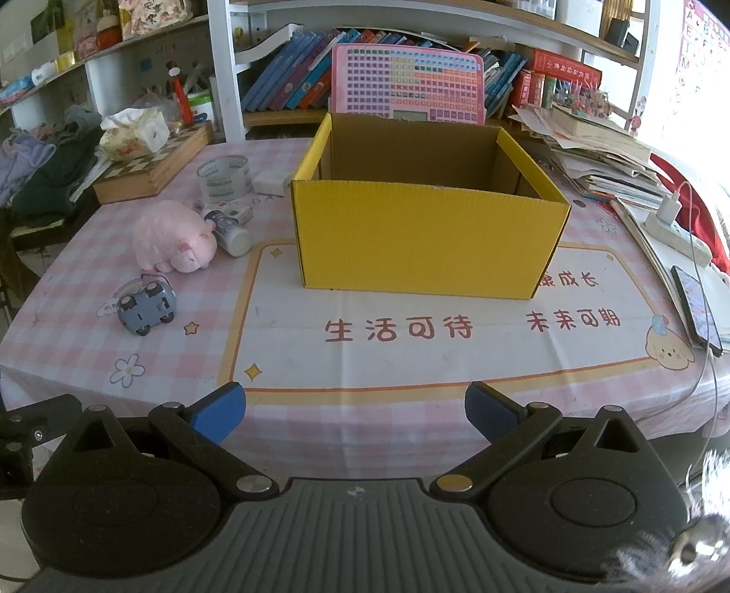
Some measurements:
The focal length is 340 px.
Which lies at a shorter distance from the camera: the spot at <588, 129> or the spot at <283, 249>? the spot at <283, 249>
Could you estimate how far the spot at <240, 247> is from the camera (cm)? approx. 36.6 cm
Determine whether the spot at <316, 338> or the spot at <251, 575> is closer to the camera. the spot at <251, 575>
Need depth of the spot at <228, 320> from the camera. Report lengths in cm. approx. 31.1 cm
